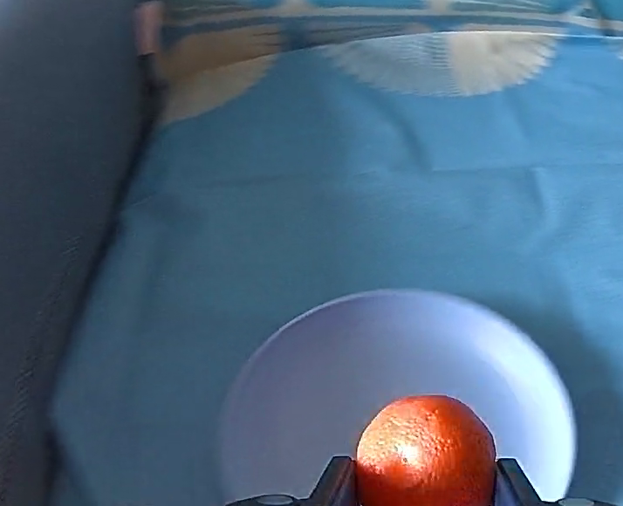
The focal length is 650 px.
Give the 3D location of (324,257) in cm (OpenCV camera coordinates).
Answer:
(0.9, 0.3, 47.8)

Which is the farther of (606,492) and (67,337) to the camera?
(67,337)

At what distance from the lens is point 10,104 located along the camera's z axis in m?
0.439

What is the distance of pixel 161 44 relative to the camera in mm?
658

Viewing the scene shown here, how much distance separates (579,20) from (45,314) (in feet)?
1.906

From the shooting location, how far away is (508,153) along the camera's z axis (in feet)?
1.756

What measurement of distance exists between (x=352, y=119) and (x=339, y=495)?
1.634ft

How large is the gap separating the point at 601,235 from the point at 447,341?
0.166 metres

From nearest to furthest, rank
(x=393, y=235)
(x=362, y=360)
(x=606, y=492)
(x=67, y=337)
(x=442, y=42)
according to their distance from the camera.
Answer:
(x=606, y=492), (x=362, y=360), (x=67, y=337), (x=393, y=235), (x=442, y=42)

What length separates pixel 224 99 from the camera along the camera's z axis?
638 millimetres

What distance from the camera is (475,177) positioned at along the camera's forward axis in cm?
51.8

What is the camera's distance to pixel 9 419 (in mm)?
354

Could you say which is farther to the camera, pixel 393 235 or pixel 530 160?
pixel 530 160

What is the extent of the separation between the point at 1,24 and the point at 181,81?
0.223 metres

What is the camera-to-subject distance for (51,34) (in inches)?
19.85

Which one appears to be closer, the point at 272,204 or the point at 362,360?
the point at 362,360

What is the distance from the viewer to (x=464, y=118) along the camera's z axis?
0.572m

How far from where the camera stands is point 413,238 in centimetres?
48.1

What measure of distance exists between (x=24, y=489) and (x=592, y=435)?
1.129 feet

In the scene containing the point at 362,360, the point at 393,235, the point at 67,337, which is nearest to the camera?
the point at 362,360

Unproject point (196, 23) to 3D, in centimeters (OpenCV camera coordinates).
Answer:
(-12.8, -24.3, 65.6)

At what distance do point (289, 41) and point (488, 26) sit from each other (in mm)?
209

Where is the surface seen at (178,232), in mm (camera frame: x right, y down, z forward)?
(-107, -17, 514)
